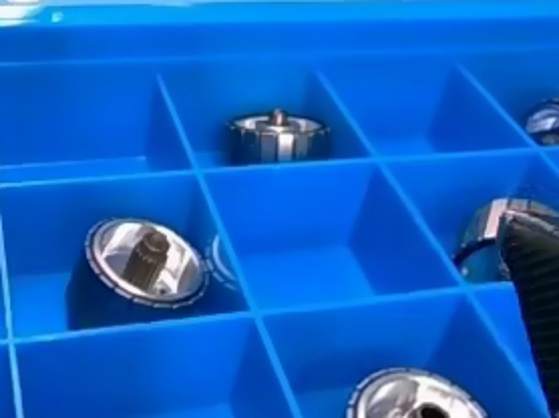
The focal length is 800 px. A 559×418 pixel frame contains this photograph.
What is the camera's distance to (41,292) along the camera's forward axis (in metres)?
0.205

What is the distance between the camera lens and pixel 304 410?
200mm

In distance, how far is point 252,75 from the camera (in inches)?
9.77

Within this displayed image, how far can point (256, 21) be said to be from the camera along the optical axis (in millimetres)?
238

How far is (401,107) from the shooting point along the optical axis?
0.910 feet

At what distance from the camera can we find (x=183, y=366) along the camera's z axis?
183 mm

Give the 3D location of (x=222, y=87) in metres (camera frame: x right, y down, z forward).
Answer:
(-0.018, -0.038, 0.246)

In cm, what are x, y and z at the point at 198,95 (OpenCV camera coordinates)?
(-2.6, -3.5, 24.4)

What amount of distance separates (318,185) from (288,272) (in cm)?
2.7

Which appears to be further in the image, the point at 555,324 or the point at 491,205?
the point at 491,205

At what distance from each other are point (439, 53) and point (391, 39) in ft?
0.068

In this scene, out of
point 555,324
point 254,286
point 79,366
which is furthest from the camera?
point 254,286

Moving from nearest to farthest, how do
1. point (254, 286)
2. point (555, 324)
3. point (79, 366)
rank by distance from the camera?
point (555, 324) < point (79, 366) < point (254, 286)

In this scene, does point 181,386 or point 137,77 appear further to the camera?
point 137,77

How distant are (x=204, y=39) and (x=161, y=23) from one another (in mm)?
15

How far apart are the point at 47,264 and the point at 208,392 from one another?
0.055 meters

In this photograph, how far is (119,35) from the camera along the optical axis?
0.223m

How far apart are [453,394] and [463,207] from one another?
7.2cm

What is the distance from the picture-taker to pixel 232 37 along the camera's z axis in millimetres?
238

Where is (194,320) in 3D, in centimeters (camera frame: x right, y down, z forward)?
(-1.9, 2.4, 17.4)

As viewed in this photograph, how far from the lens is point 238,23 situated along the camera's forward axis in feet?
0.773

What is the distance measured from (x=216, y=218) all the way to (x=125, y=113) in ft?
0.192

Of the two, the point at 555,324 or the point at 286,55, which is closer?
the point at 555,324
